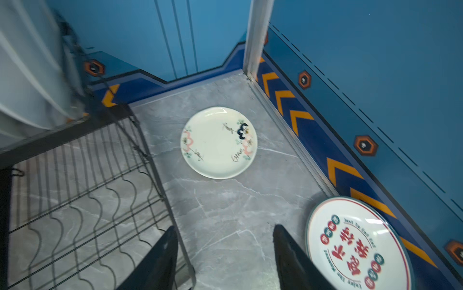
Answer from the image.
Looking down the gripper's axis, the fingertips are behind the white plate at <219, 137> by 34 cm.
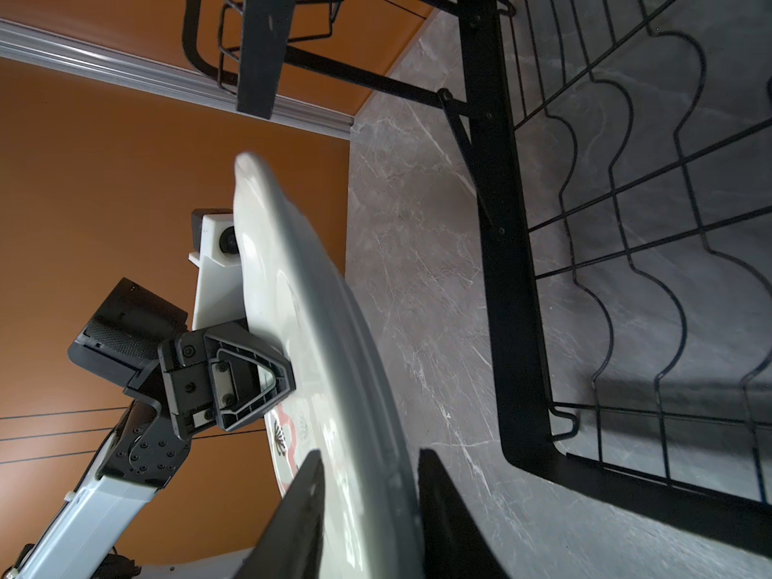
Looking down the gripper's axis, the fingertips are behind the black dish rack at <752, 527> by 1 cm.
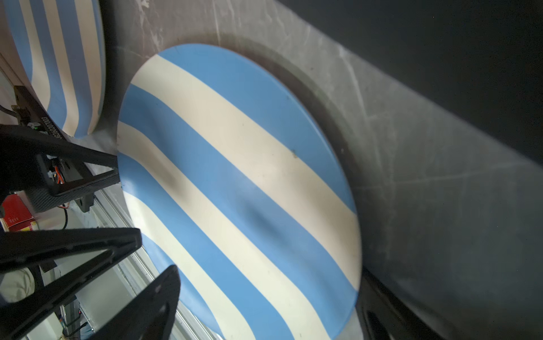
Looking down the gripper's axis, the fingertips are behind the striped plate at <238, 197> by 4 cm.
